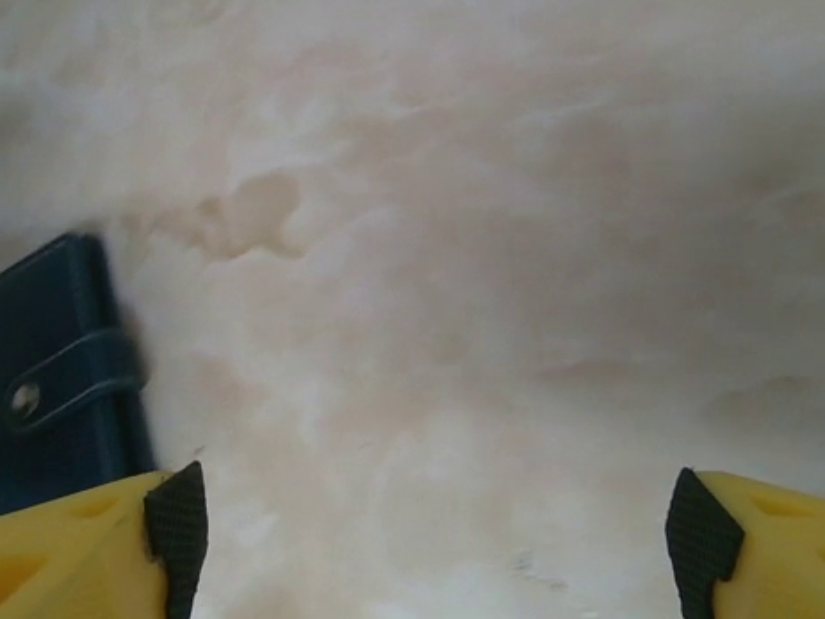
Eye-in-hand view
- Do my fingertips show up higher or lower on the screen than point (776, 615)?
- higher
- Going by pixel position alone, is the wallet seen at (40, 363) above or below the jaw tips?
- above
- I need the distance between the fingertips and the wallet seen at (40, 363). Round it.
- 0.18m
